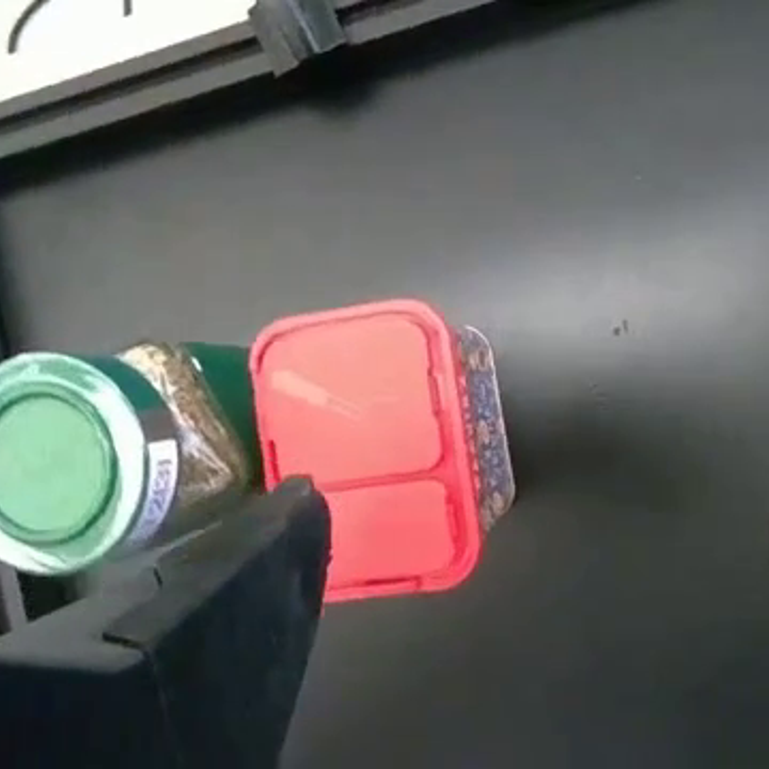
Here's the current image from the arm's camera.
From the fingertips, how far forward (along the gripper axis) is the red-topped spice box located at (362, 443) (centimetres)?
3.7 centimetres
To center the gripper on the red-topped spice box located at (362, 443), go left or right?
left
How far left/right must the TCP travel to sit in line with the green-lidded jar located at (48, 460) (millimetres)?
left by 93 millimetres
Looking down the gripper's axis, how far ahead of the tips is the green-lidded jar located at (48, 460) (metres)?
0.021 metres
